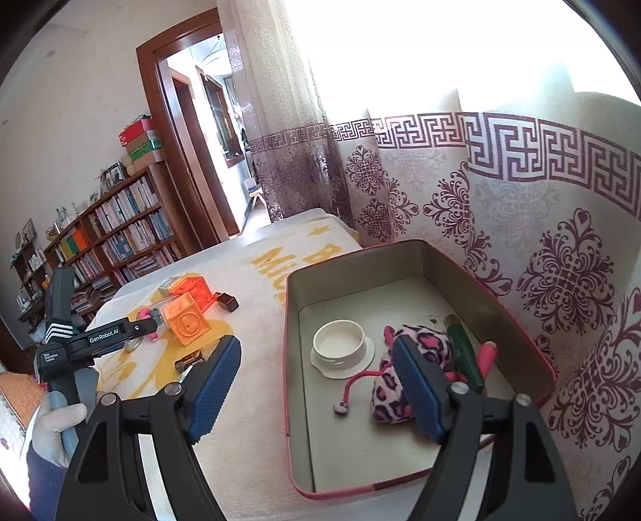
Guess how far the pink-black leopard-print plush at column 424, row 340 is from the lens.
175 mm
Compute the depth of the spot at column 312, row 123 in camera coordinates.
625 mm
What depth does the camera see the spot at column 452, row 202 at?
310 mm
